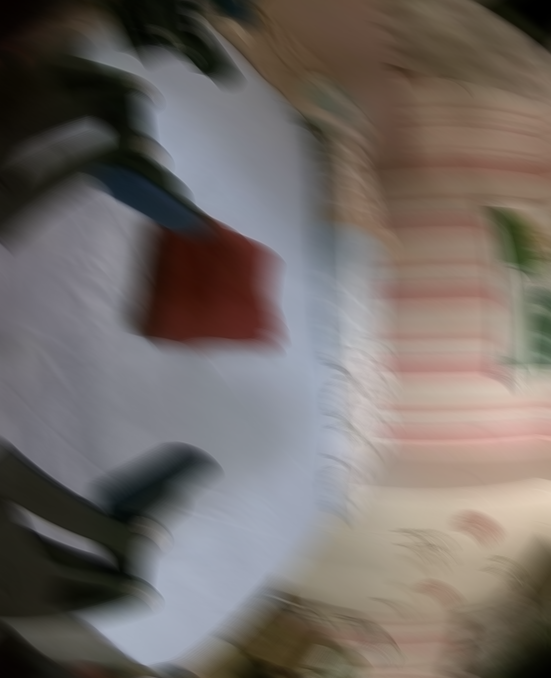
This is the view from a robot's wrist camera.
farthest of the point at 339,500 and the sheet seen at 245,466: The point at 339,500
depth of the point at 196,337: 36.0 cm
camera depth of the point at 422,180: 157.1 cm
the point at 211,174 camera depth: 43.7 cm
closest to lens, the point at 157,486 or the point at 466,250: The point at 157,486
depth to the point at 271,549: 58.5 cm
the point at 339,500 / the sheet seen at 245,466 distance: 77.6 cm
